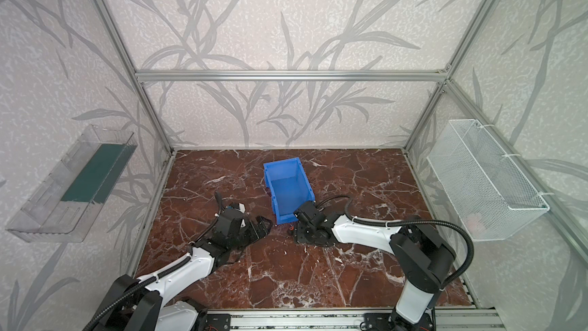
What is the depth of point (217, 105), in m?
1.091
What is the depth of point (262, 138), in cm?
123.6
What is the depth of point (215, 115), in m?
1.126
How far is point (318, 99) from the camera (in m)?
1.077
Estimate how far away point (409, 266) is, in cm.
48.7
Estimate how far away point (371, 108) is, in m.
1.111
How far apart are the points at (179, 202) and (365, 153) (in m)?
0.881
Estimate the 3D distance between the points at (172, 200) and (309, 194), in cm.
57.1
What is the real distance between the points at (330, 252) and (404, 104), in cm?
71.4
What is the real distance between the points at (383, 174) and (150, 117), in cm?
106.5
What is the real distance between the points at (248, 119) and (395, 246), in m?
0.850
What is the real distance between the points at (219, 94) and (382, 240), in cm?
83.6
